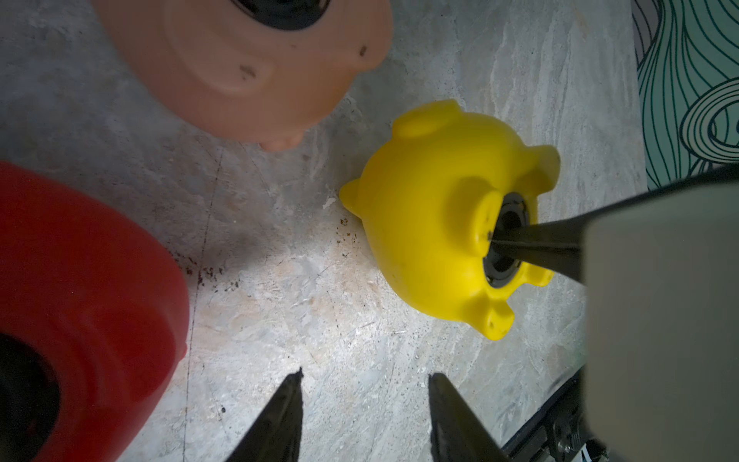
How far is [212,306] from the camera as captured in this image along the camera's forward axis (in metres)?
0.157

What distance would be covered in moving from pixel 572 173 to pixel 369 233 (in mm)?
313

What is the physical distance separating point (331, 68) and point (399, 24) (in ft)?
0.515

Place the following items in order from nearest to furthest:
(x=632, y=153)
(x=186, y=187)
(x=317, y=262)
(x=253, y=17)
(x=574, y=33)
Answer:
(x=253, y=17) → (x=186, y=187) → (x=317, y=262) → (x=574, y=33) → (x=632, y=153)

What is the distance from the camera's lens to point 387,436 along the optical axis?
8.40 inches

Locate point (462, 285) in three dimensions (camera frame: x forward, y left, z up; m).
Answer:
(0.127, -0.048, -0.022)

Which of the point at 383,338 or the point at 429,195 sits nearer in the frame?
the point at 429,195

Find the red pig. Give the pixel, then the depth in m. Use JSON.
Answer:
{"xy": [79, 280], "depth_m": 0.068}

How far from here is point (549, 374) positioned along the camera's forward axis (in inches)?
12.28

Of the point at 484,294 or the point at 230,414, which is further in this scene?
the point at 230,414

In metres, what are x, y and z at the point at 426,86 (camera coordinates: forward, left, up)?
(0.221, -0.053, 0.119)

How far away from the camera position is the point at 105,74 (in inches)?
5.26

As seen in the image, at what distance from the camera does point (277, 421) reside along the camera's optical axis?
0.228 feet

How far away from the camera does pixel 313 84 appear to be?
95 mm

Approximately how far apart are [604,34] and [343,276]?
1.522 feet

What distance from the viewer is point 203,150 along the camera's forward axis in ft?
0.503

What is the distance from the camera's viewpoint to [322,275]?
7.32 inches

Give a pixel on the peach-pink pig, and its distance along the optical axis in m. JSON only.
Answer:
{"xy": [248, 67], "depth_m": 0.078}

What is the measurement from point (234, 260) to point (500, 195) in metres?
0.152
